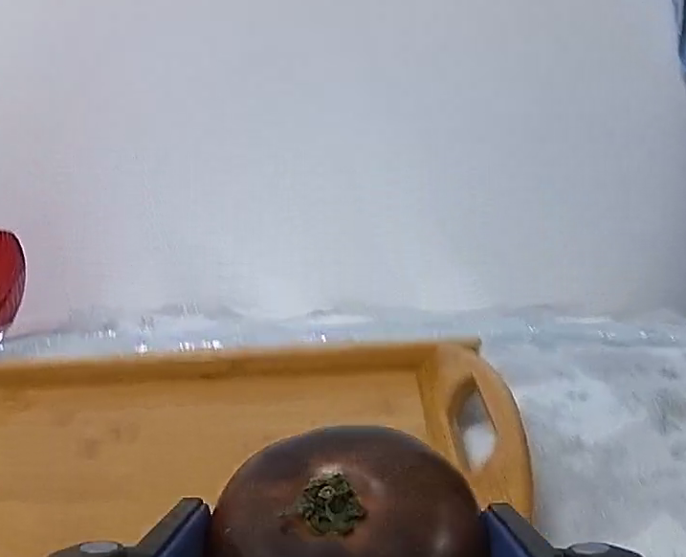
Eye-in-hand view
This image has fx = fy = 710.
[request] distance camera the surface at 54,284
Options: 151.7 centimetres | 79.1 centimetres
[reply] 79.1 centimetres
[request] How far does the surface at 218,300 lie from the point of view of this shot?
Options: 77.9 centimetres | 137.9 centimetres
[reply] 77.9 centimetres
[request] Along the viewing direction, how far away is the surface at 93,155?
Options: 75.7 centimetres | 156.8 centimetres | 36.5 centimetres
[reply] 75.7 centimetres
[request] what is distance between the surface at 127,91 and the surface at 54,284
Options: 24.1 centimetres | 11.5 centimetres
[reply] 24.1 centimetres
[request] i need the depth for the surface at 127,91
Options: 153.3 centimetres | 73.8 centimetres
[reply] 73.8 centimetres
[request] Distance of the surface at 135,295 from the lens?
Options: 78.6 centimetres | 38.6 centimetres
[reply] 78.6 centimetres
